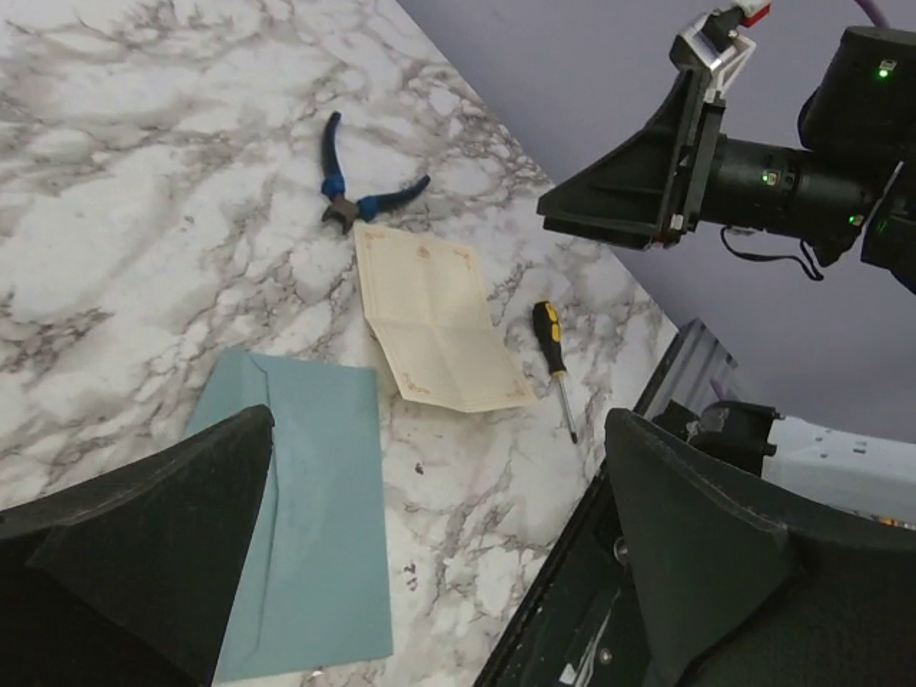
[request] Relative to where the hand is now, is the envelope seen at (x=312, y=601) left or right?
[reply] Left!
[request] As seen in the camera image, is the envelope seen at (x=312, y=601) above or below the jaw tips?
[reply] In the camera image, the envelope seen at (x=312, y=601) is below the jaw tips.
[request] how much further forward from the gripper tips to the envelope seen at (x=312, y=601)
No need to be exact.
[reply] About 3 cm along the axis.
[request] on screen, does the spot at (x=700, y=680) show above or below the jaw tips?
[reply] The spot at (x=700, y=680) appears below the jaw tips in the photo.
